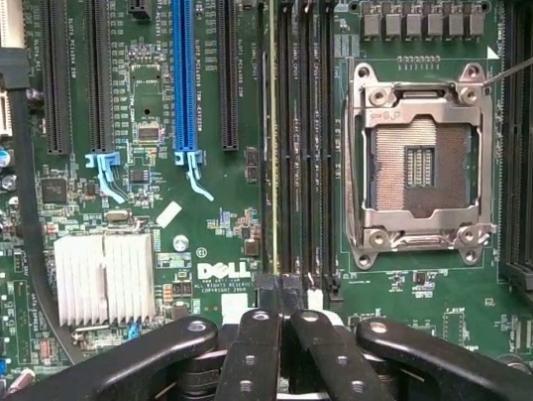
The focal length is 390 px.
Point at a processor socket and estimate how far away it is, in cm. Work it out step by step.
Position in the image: (417, 138)
Opposite edges: (417, 83), (419, 250)
Size in pixels = sqrt((419 - 417)**2 + (250 - 83)**2) = 167 px
Actual size ~ 8.3 cm
Depth = focal length * actual size / size in pixels = 390 * 8.3 / 167 = 19.4 cm
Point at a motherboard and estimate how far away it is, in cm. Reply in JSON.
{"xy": [259, 98], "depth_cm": 19.2}
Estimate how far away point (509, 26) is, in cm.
19.2
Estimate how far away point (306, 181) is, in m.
0.193
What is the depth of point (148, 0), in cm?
18.4
